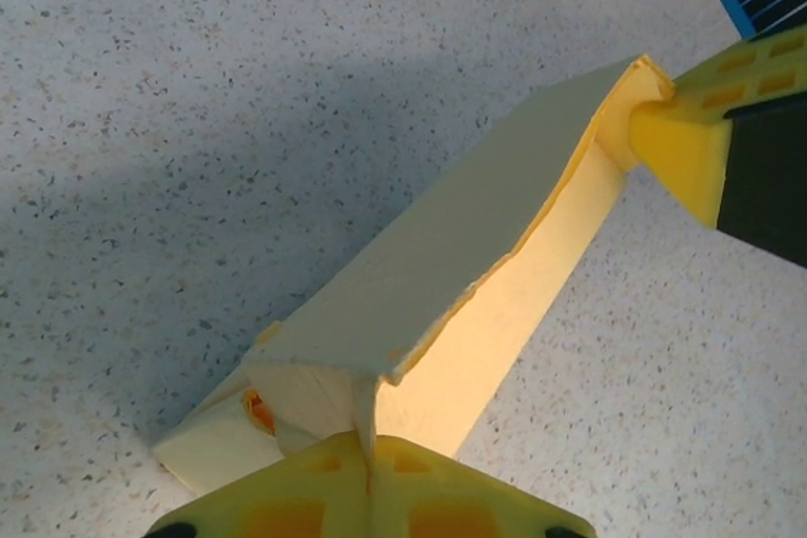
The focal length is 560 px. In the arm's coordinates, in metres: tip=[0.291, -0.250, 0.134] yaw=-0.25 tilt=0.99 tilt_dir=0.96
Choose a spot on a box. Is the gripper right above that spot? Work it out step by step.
Box: pixel (477, 278)
Going straight down, the gripper lands at: (203, 488)
Offset right in the picture: about 0.014 m
Offset up in the picture: about 0.031 m
Picture right, in the arm's axes = (cos(yaw), sin(yaw)) = (cos(-0.25), sin(-0.25)) = (0.969, -0.247)
Picture up, in the arm's axes = (-sin(yaw), cos(yaw)) = (0.247, 0.969)
Move = offset right * picture right + offset up * picture up = 0.014 * (0.969, -0.247) + 0.031 * (0.247, 0.969) = (0.021, 0.027) m
Target = tip + move = (0.291, -0.250) + (0.021, 0.027) = (0.312, -0.223) m
Length of the move = sqrt(0.021^2 + 0.027^2) = 0.034 m
Lined up (within 0.02 m)? 0.034 >= 0.02, so no
